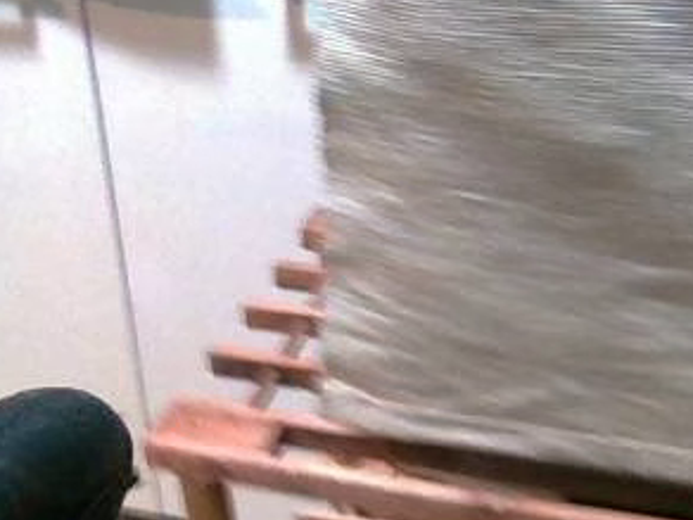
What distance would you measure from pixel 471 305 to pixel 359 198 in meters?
0.06

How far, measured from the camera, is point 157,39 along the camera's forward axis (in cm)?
87.1

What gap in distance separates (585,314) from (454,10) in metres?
0.12

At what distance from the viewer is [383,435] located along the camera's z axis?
40.7 cm

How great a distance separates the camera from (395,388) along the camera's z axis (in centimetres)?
39.1

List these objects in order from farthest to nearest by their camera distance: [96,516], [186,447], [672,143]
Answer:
[186,447], [672,143], [96,516]

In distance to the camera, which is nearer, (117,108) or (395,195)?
(395,195)

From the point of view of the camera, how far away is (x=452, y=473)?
0.41 m

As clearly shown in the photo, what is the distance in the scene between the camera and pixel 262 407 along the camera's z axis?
1.420 ft

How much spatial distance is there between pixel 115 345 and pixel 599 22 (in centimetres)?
80.8

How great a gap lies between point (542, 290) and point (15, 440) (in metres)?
0.29

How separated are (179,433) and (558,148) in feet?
0.72

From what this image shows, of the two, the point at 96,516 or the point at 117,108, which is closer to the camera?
the point at 96,516

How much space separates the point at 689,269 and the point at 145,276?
0.72 meters

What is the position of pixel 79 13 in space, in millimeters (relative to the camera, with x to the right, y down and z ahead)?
(-238, -218, 884)

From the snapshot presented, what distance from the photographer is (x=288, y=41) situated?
838 millimetres

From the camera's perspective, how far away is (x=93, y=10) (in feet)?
2.88

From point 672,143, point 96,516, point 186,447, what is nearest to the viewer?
point 96,516

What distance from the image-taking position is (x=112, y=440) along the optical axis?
3.84 inches

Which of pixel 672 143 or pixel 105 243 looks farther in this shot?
pixel 105 243

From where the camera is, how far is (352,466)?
16.43 inches

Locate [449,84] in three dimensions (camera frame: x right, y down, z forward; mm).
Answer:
(34, -58, 329)

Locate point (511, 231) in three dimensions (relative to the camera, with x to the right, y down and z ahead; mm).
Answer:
(59, -9, 345)
